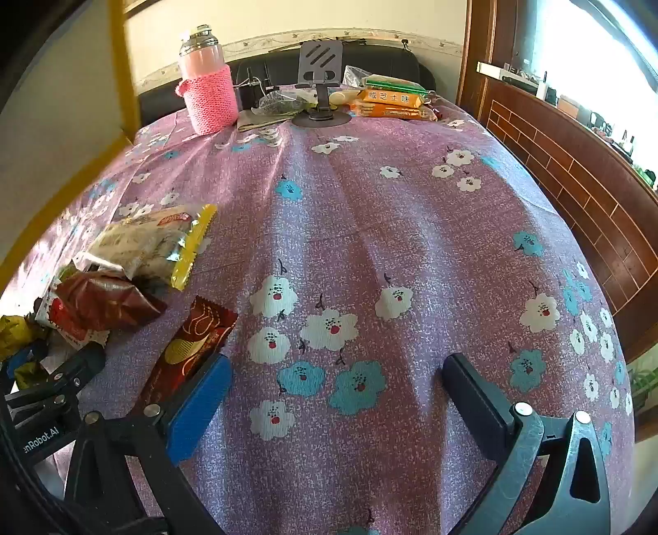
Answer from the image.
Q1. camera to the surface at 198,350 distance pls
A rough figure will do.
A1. 10 centimetres

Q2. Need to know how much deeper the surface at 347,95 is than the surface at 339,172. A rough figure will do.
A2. 11 centimetres

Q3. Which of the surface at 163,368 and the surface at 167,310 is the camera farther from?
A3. the surface at 167,310

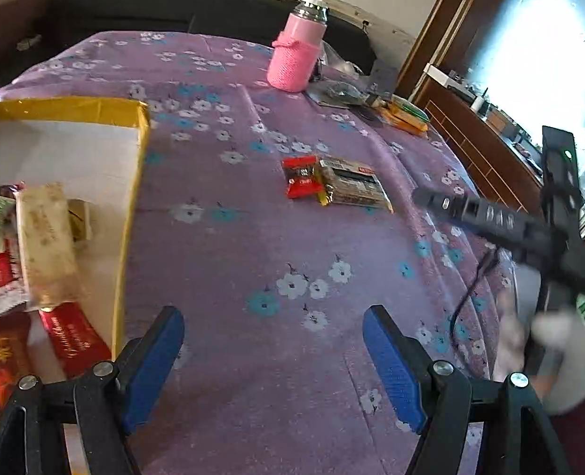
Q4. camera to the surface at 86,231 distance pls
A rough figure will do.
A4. 16 centimetres

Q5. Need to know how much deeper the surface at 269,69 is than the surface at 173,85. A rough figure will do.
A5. 14 centimetres

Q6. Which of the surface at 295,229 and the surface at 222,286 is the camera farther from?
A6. the surface at 295,229

